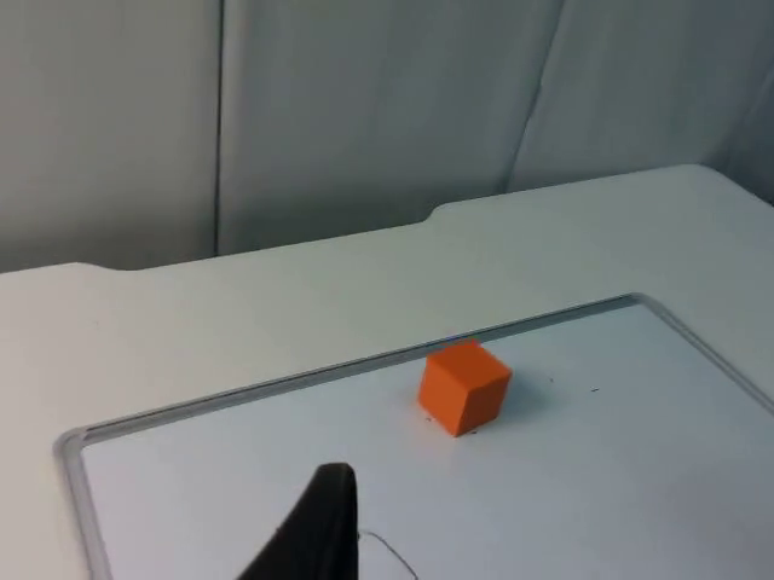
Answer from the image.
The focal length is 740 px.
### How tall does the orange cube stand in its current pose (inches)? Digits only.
2

